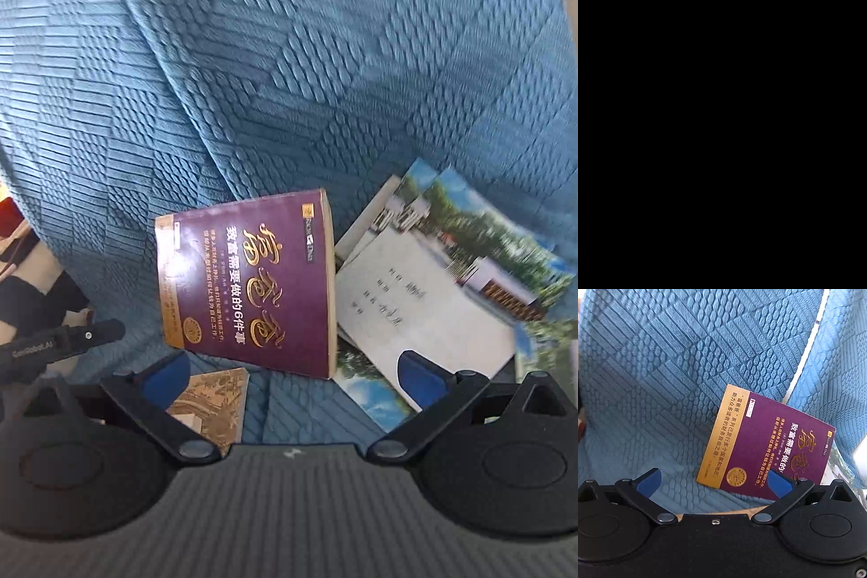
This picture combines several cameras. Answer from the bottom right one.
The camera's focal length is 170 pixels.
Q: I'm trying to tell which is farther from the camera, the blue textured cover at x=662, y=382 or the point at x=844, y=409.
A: the point at x=844, y=409
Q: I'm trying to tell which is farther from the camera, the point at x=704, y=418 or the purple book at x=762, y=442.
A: the point at x=704, y=418
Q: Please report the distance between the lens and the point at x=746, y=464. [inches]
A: approx. 10 in
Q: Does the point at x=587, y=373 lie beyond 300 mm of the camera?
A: no
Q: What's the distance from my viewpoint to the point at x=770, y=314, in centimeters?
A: approx. 19 cm
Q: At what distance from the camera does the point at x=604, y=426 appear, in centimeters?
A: approx. 23 cm
